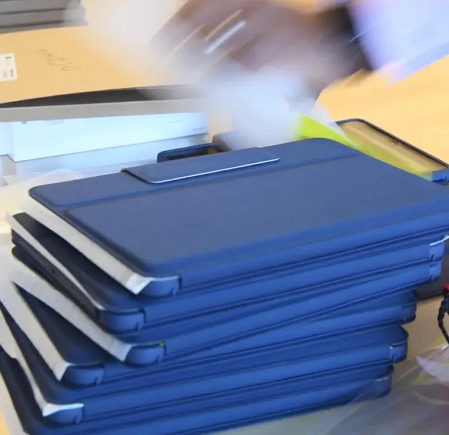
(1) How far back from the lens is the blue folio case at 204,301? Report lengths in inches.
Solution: 28.0 inches
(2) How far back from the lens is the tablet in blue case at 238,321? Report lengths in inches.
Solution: 29.1 inches
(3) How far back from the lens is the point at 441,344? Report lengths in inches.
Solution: 34.4 inches
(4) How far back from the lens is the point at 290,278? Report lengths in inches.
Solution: 29.0 inches
